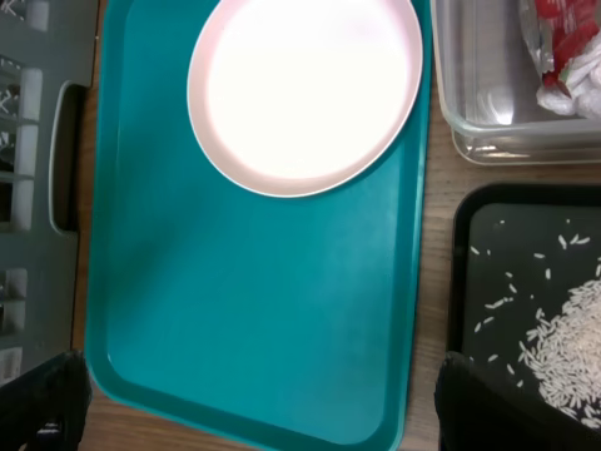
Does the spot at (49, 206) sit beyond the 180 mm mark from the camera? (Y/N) Y
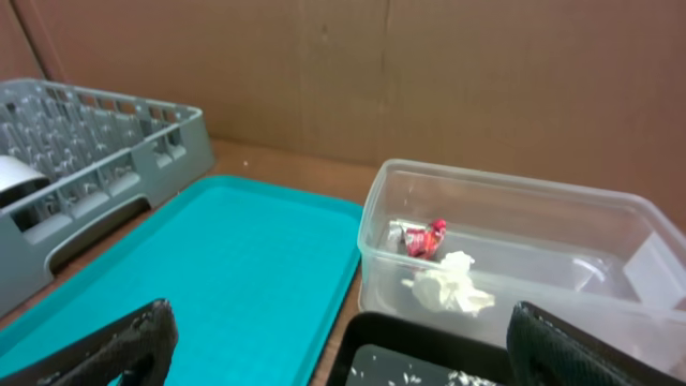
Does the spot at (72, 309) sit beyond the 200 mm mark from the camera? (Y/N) Y
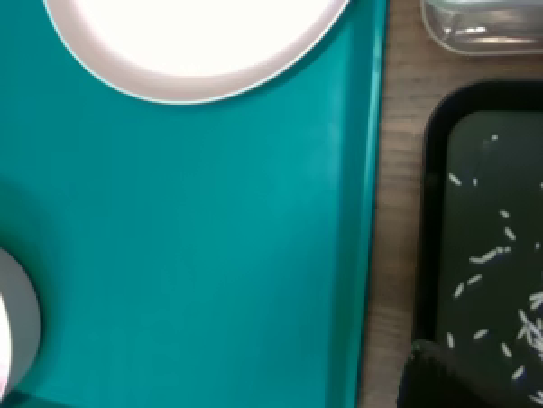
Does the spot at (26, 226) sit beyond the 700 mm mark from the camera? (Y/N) N
